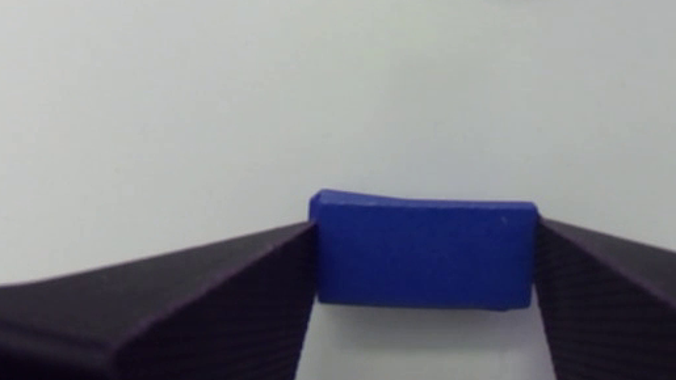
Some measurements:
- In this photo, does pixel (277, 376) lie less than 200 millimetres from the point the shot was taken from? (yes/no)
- Yes
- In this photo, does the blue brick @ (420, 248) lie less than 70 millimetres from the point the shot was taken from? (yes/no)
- No
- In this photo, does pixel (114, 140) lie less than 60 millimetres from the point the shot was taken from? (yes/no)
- No
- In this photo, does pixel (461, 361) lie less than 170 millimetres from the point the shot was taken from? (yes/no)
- Yes
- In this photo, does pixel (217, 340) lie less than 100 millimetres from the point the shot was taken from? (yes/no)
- Yes
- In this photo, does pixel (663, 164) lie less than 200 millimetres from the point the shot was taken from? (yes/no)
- Yes
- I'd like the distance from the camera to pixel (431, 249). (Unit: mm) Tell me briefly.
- Looks like 135 millimetres.
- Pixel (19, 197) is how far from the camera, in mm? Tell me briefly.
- I'd say 148 millimetres.
